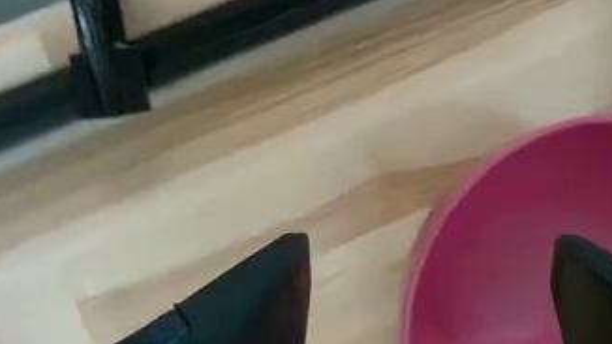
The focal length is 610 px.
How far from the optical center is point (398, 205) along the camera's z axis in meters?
0.28

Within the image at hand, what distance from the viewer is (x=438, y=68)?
0.905ft

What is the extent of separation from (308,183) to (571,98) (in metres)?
0.13

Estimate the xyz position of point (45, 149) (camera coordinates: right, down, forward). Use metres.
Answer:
(-0.108, -0.010, 0.272)

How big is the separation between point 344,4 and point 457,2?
5.7 cm

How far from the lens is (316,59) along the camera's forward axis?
273 mm

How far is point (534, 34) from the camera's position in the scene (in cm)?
27.7

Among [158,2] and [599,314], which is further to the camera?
[158,2]

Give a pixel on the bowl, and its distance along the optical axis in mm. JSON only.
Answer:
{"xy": [509, 290], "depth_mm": 272}

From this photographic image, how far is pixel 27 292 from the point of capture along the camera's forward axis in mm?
277

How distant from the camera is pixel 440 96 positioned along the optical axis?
27.7 centimetres

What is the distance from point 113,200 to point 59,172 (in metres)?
0.03

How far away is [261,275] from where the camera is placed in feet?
0.29

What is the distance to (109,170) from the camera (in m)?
0.27

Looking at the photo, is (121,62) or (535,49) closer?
(121,62)

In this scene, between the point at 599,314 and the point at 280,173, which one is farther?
the point at 280,173

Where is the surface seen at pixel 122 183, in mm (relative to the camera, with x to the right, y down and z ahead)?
(-78, 5, 275)

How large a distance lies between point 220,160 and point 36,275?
0.300 ft
